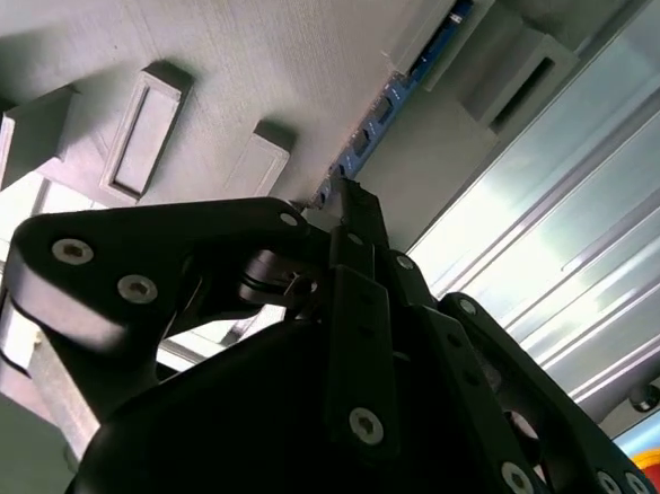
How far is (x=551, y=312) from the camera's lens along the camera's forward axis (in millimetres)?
247

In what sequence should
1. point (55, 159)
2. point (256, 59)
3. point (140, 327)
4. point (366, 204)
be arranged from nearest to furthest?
point (140, 327), point (366, 204), point (256, 59), point (55, 159)

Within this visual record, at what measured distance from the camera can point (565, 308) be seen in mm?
245

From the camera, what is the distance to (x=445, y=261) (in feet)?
0.751

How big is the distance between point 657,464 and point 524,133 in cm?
19.3

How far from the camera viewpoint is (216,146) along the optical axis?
190mm

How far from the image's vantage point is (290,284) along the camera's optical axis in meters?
0.115

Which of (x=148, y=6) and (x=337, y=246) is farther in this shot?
(x=148, y=6)

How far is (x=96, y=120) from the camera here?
185 mm

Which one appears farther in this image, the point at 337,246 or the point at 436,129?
the point at 436,129

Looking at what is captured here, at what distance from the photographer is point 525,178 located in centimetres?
20.3

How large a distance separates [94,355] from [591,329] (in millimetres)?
261

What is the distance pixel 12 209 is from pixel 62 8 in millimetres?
108

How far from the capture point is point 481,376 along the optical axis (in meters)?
0.089

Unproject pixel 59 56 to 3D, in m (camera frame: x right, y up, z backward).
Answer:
(-0.107, 0.075, -0.171)

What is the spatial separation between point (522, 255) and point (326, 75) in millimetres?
132

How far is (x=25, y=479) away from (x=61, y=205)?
6.821 ft

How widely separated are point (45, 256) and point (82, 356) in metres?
0.018

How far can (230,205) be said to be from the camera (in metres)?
0.114

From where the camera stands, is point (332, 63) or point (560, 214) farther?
point (560, 214)

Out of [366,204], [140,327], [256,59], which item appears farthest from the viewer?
[256,59]

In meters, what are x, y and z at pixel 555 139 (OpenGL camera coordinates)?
(0.097, 0.047, -0.193)

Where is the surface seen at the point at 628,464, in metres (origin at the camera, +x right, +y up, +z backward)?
(0.060, -0.044, -0.091)
